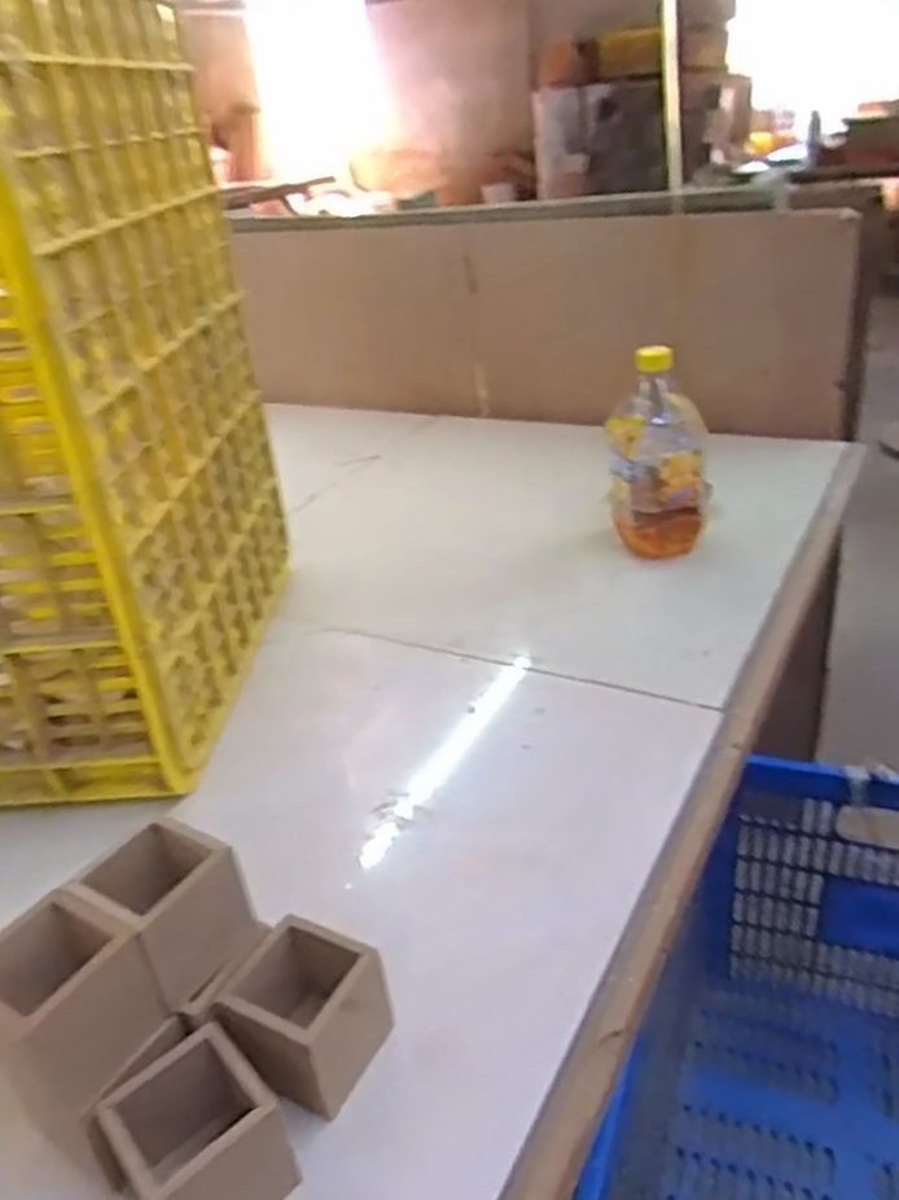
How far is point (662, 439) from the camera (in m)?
0.868
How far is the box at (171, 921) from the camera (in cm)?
47.0
